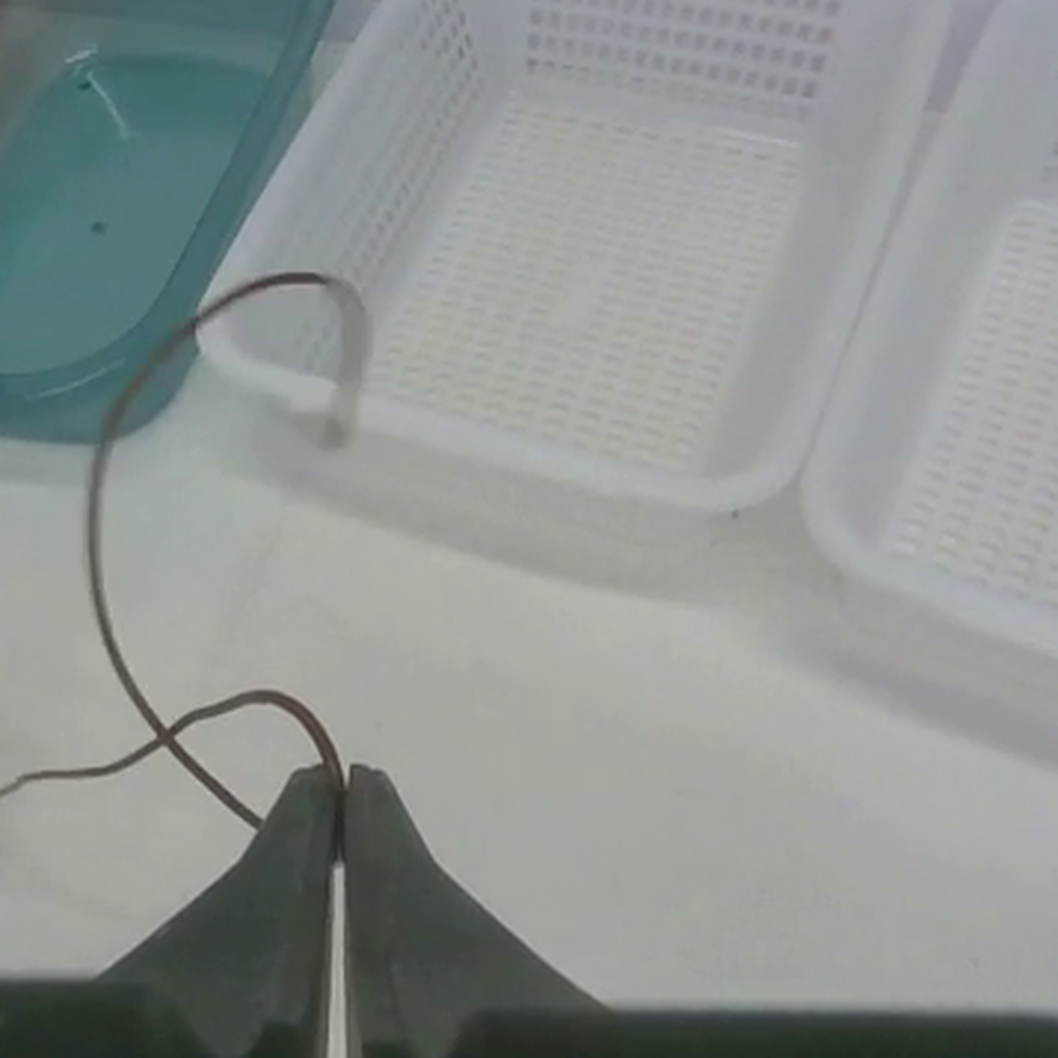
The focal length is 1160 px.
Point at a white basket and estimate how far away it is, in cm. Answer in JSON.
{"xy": [597, 167], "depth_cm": 67.0}
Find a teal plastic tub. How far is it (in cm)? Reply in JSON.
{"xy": [31, 188], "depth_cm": 72.6}
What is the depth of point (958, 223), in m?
0.576
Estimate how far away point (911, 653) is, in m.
0.515
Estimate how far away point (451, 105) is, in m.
0.665
